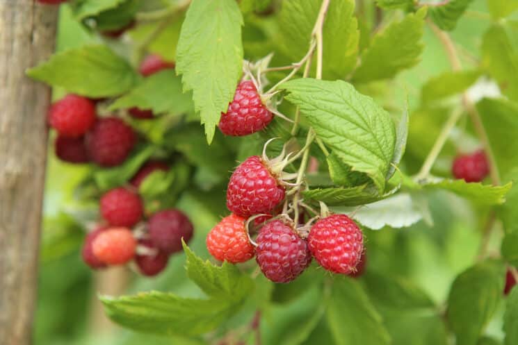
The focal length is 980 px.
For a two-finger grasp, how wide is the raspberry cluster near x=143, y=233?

The breadth of the raspberry cluster near x=143, y=233 is about 0.049 metres.

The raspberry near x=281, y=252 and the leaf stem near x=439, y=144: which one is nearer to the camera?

In the depth comparison of the raspberry near x=281, y=252 and the leaf stem near x=439, y=144, the closer one is the raspberry.

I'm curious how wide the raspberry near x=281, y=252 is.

To grasp the raspberry near x=281, y=252, the gripper must open about 0.019 metres.

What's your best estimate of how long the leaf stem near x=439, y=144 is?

The overall length of the leaf stem near x=439, y=144 works out to 0.037 metres.

